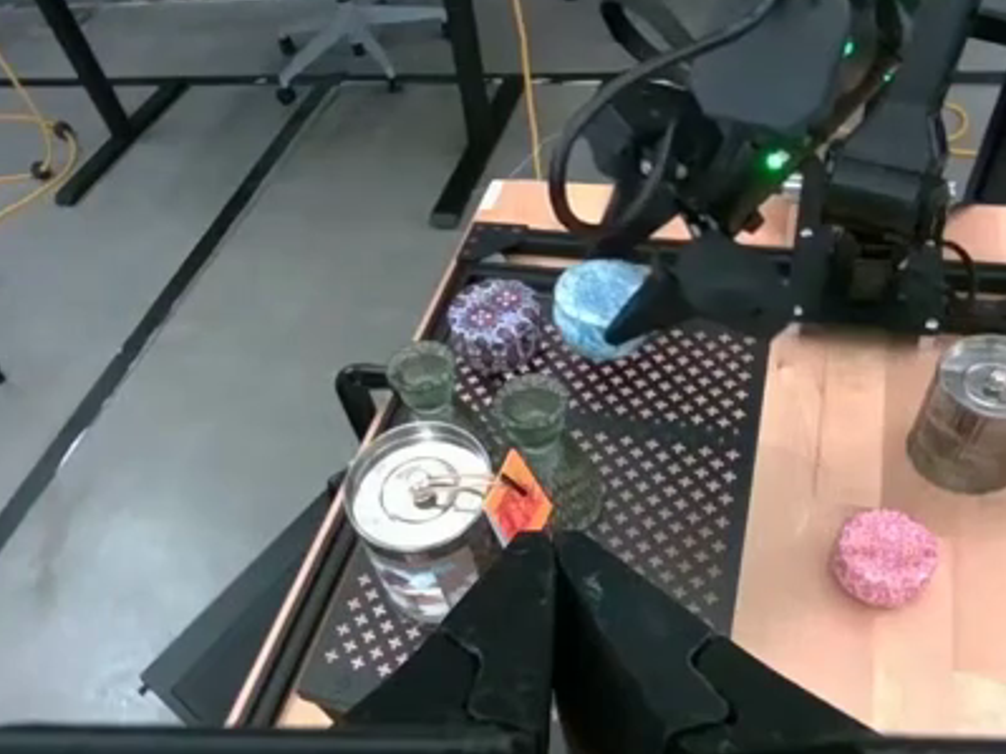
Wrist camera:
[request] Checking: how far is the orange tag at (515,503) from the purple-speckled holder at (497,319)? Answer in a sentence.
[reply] The vector from the orange tag at (515,503) to the purple-speckled holder at (497,319) has a length of 17 cm.
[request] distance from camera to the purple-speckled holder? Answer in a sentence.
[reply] Looking through the camera, the purple-speckled holder is about 54 cm away.
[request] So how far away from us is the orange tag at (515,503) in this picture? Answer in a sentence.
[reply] The orange tag at (515,503) is at a depth of 41 cm.
